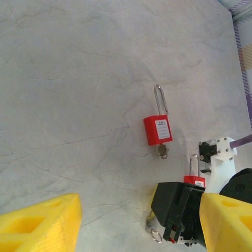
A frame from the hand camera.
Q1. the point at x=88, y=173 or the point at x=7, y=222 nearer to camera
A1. Of the point at x=88, y=173 and the point at x=7, y=222, nearest the camera position is the point at x=7, y=222.

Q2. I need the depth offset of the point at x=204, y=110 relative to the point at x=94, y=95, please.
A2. Subtracting the depth of the point at x=94, y=95 from that of the point at x=204, y=110 gives 0.167 meters.

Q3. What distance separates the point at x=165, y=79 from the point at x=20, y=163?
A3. Going straight from the point at x=165, y=79 to the point at x=20, y=163 covers 0.283 meters.

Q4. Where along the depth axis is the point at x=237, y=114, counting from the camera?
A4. As far as I can tell, the point at x=237, y=114 is 0.562 meters from the camera.

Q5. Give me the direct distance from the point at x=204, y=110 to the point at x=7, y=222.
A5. The point at x=7, y=222 lies at a distance from the point at x=204, y=110 of about 0.448 meters.

